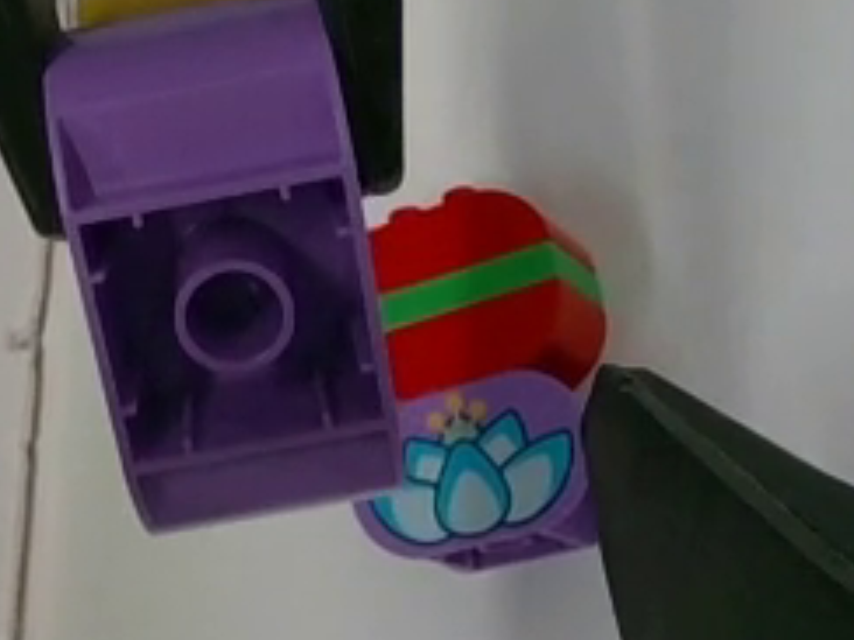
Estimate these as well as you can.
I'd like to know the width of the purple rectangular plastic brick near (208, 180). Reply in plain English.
3.2 centimeters, roughly.
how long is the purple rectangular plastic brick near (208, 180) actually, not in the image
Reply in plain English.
My estimate is 5.9 centimeters.
